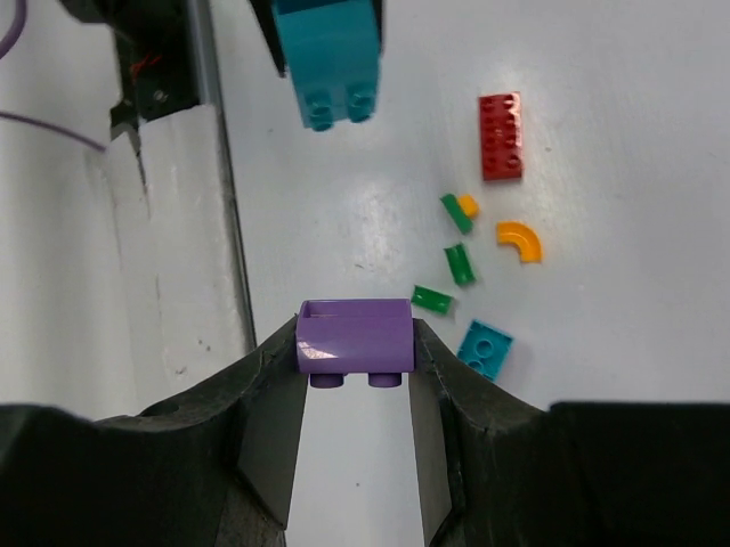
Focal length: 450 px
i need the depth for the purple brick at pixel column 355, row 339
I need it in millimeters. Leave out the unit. 118
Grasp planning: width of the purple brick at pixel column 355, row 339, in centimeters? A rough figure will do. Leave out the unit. 3
